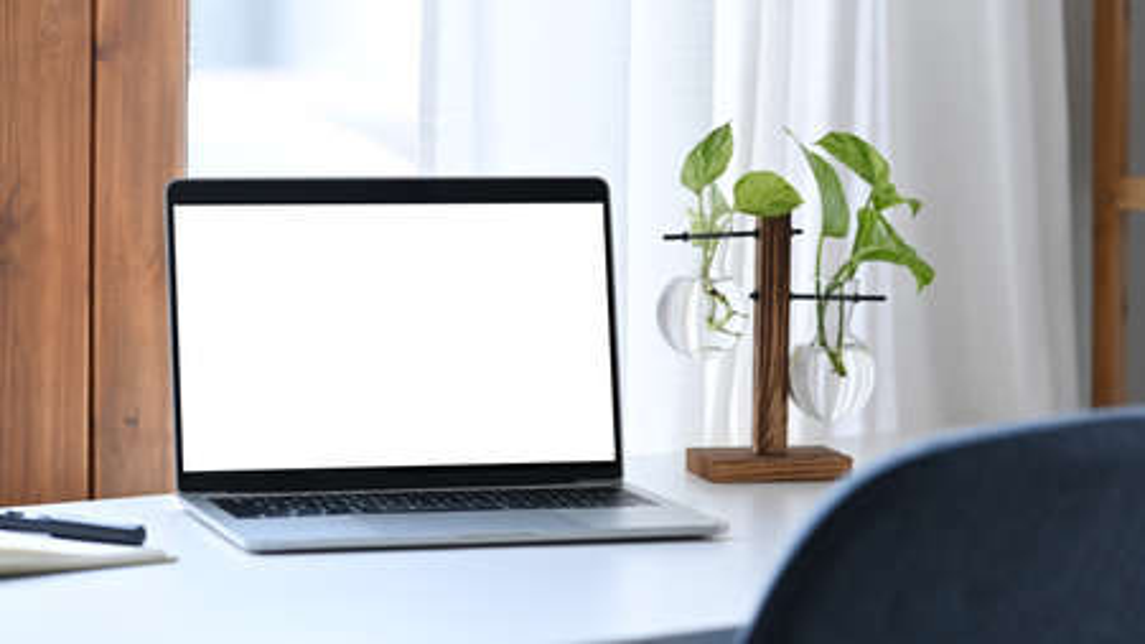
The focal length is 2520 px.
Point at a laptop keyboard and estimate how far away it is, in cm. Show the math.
Position in the image: (421, 502)
Edge pixels: (217, 502), (650, 502)
Apparent span = 650 - 217 = 433 px
Actual span ≈ 27.3 cm
Depth = focal length * actual span / apparent span = 2520 * 27.3 / 433 = 158.9 cm
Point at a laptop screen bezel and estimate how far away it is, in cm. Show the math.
Position in the image: (390, 194)
Edge pixels: (171, 296), (614, 347)
Apparent span = sqrt((614 - 171)^2 + (347 - 296)^2) = 446 px
Actual span ≈ 28.9 cm
Depth = focal length * actual span / apparent span = 2520 * 28.9 / 446 = 163.3 cm
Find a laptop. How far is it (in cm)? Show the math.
Position in the image: (400, 362)
Edge pixels: (171, 316), (721, 525)
Apparent span = sqrt((721 - 171)^2 + (525 - 316)^2) = 588 px
Actual span ≈ 38.1 cm
Depth = focal length * actual span / apparent span = 2520 * 38.1 / 588 = 163.3 cm
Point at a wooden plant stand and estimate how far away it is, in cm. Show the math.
Position in the image: (769, 383)
Edge pixels: (767, 479), (774, 217)
Apparent span = sqrt((774 - 767)^2 + (479 - 217)^2) = 262 px
Actual span ≈ 18.3 cm
Depth = focal length * actual span / apparent span = 2520 * 18.3 / 262 = 176.0 cm
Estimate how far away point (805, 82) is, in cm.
207.8
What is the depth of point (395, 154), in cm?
196.7
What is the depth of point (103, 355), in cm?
184.4
